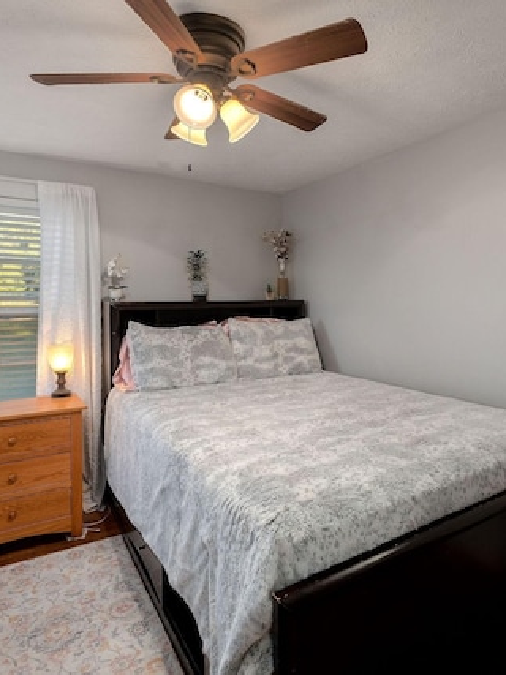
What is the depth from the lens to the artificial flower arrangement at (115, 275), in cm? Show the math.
Opposite edges: (116, 255), (115, 302)
Actual span across the view ~ 33.5 cm
Span in the image = sqrt((116 - 115)**2 + (302 - 255)**2) = 47 px
Focal length ~ 420 px
Depth = focal length * actual span / span in the image = 420 * 33.5 / 47 = 299.4 cm
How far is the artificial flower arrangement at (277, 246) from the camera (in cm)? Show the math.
Opposite edges: (277, 229), (277, 260)
Actual span across the view ~ 27.5 cm
Span in the image = 260 - 229 = 31 px
Depth = focal length * actual span / span in the image = 420 * 27.5 / 31 = 372.6 cm
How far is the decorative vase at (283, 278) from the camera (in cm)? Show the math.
Opposite edges: (282, 258), (282, 299)
Actual span across the view ~ 36.8 cm
Span in the image = 299 - 258 = 41 px
Depth = focal length * actual span / span in the image = 420 * 36.8 / 41 = 377.0 cm
